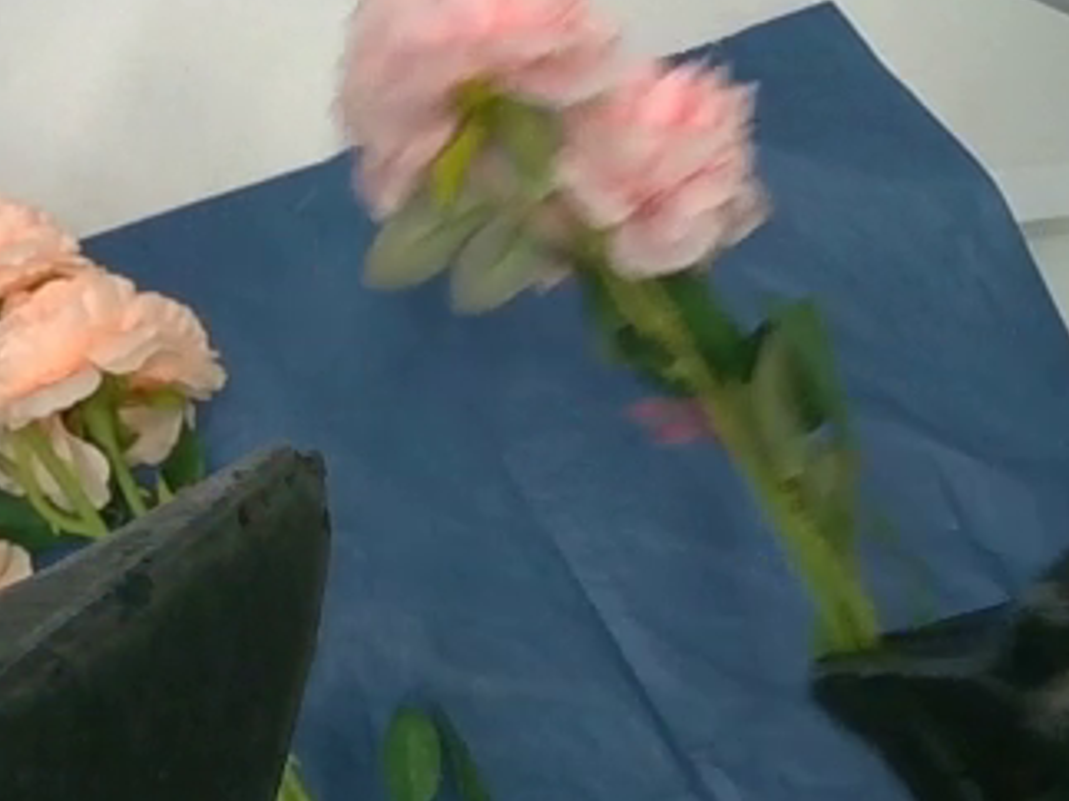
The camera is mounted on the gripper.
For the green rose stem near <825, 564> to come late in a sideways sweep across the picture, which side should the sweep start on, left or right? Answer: left
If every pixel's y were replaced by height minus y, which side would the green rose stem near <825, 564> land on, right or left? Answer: right
